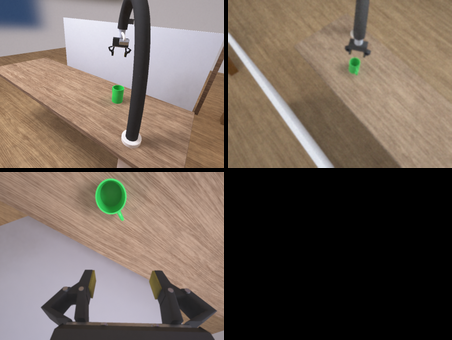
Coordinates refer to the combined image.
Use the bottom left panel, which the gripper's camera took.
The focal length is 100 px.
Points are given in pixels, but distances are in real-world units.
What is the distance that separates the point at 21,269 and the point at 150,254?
24.77 inches

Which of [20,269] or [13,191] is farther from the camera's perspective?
[20,269]

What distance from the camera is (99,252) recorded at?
0.441 m

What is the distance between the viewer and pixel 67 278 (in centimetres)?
62.3

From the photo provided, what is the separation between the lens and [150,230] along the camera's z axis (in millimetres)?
387

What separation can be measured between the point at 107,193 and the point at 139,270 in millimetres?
355

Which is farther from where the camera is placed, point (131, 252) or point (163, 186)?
point (131, 252)

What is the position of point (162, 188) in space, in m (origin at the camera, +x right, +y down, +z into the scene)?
(0.154, -0.207, 0.311)

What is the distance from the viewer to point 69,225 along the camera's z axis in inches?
14.73

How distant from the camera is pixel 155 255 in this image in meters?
0.452

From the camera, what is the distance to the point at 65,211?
1.138ft

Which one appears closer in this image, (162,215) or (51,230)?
(162,215)

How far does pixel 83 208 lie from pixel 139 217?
0.647ft

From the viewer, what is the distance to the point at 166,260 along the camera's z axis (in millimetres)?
470

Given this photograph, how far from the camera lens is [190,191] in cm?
31.6

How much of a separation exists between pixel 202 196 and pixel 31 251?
0.841m

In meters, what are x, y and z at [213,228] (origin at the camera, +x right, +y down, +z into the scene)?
(0.381, -0.105, 0.384)
